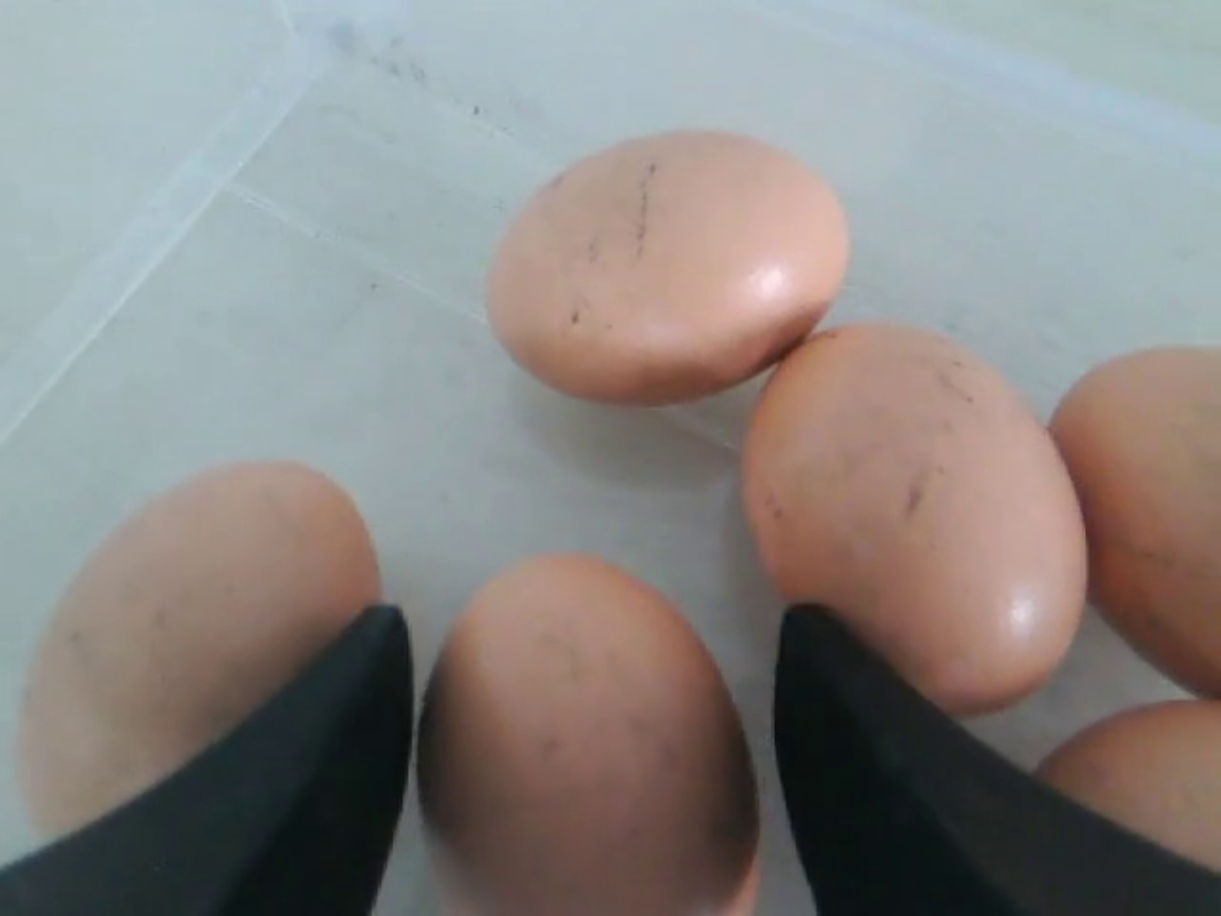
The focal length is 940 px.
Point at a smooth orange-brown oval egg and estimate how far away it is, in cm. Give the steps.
Position in the image: (1138, 424)
Endpoints: (1136, 353), (1136, 647)
Size in the image = 647 − 353 = 294 px
Physical size ≈ 3.9 cm
Depth = focal length × physical size / size in the image = 940 × 3.9 / 294 = 12.5 cm
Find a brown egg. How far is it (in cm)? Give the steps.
Position in the image: (676, 262)
Endpoints: (487, 304), (846, 232)
Size in the image = √((846 − 487)² + (304 − 232)²) = 366 px
Physical size ≈ 5.5 cm
Depth = focal length × physical size / size in the image = 940 × 5.5 / 366 = 14.1 cm
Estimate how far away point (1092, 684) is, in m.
0.148
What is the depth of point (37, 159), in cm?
20.8
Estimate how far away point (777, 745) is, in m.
0.118
